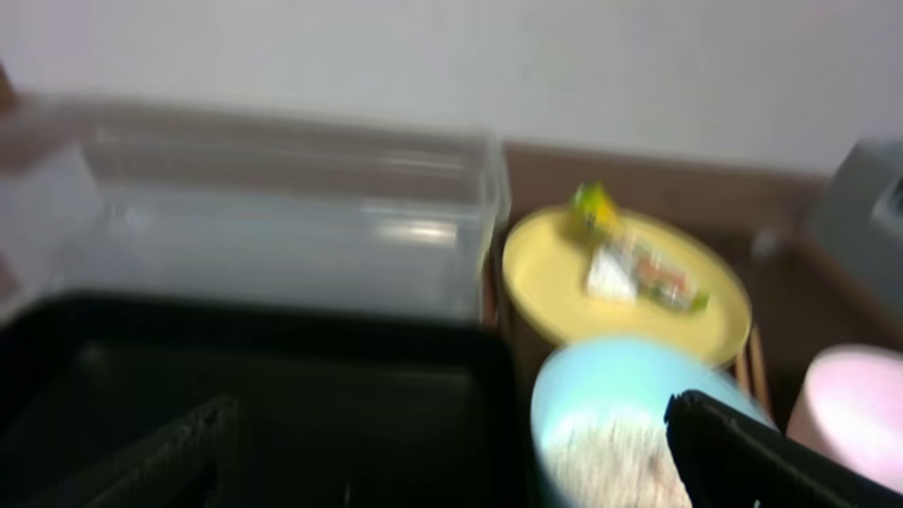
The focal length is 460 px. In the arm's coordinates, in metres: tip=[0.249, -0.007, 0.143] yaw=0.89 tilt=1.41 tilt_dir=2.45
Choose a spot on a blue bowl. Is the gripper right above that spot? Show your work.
Blue bowl: at (618, 373)
Where the gripper would land: below the image
Gap right in the image: about 0.109 m
Gap up in the image: about 0.118 m
Image right, in the arm's axes = (cos(yaw), sin(yaw)) = (cos(0.89), sin(0.89)) = (0.629, 0.777)
Image up, in the arm's axes = (-sin(yaw), cos(yaw)) = (-0.777, 0.629)
Move = gap right * image right + gap up * image up = 0.109 * (0.629, 0.777) + 0.118 * (-0.777, 0.629) = (-0.023, 0.159) m
New position = tip + move = (0.249, -0.007) + (-0.023, 0.159) = (0.226, 0.152) m
Length of the move = sqrt((-0.023)^2 + 0.159^2) = 0.161 m
Lined up (within 0.02 m)? 0.161 >= 0.02, so no
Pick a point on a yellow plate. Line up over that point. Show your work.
Yellow plate: at (546, 258)
Where the gripper would land: below the image
Gap right in the image: about 0.093 m
Gap up in the image: about 0.255 m
Image right, in the arm's axes = (cos(yaw), sin(yaw)) = (cos(0.89), sin(0.89)) = (0.629, 0.777)
Image up, in the arm's axes = (-sin(yaw), cos(yaw)) = (-0.777, 0.629)
Move = gap right * image right + gap up * image up = 0.093 * (0.629, 0.777) + 0.255 * (-0.777, 0.629) = (-0.140, 0.233) m
New position = tip + move = (0.249, -0.007) + (-0.140, 0.233) = (0.109, 0.226) m
Length of the move = sqrt((-0.140)^2 + 0.233^2) = 0.272 m
Lined up before the move (within 0.02 m)? 0.272 >= 0.02, so no
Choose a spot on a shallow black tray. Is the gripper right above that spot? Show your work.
Shallow black tray: at (374, 397)
Where the gripper would land: below the image
Gap right in the image: about -0.029 m
Gap up in the image: about 0.113 m
Image right, in the arm's axes = (cos(yaw), sin(yaw)) = (cos(0.89), sin(0.89)) = (0.629, 0.777)
Image up, in the arm's axes = (-sin(yaw), cos(yaw)) = (-0.777, 0.629)
Move = gap right * image right + gap up * image up = -0.029 * (0.629, 0.777) + 0.113 * (-0.777, 0.629) = (-0.106, 0.049) m
New position = tip + move = (0.249, -0.007) + (-0.106, 0.049) = (0.143, 0.042) m
Length of the move = sqrt((-0.106)^2 + 0.049^2) = 0.117 m
Lined up (within 0.02 m)? 0.117 >= 0.02, so no
